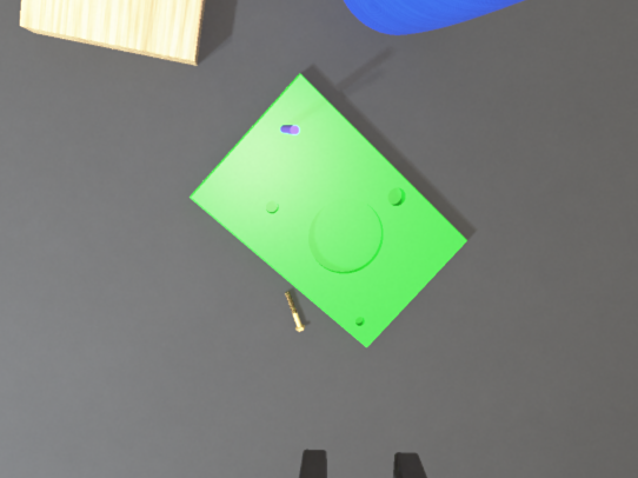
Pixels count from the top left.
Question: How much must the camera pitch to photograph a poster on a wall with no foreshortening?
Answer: 74°.

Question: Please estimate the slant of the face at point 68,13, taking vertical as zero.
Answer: 90°.

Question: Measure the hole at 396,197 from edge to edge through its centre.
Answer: 1 centimetre.

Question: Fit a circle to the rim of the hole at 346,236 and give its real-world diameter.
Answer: 4 centimetres.

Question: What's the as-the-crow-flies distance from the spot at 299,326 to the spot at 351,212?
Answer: 7 centimetres.

